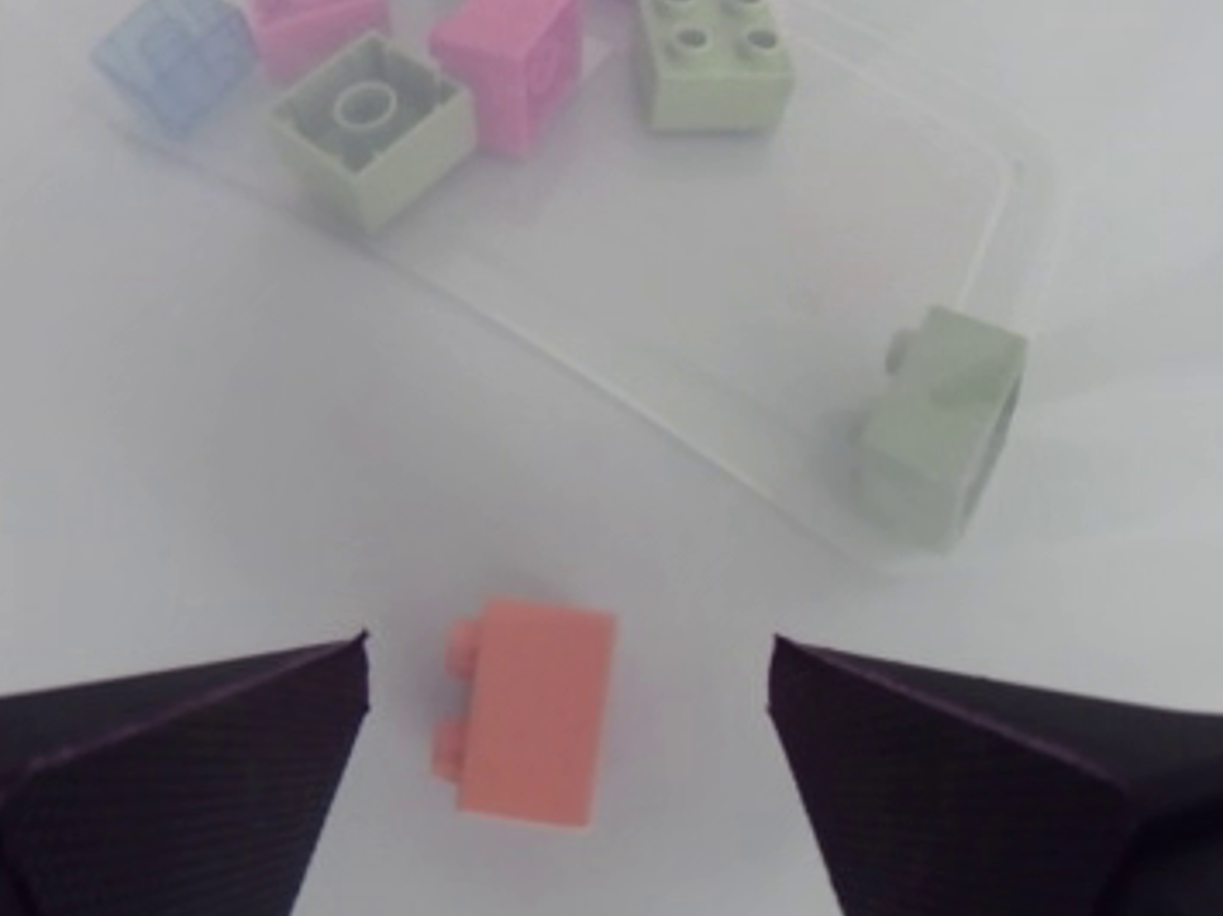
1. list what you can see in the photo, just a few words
toy bricks, clear plastic tray or lid, gripper fingers, white surface
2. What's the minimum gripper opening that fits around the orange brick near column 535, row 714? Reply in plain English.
Around 0.019 meters across.
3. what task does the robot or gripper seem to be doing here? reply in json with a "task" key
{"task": "picking up toy bricks"}
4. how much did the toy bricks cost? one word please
unknown
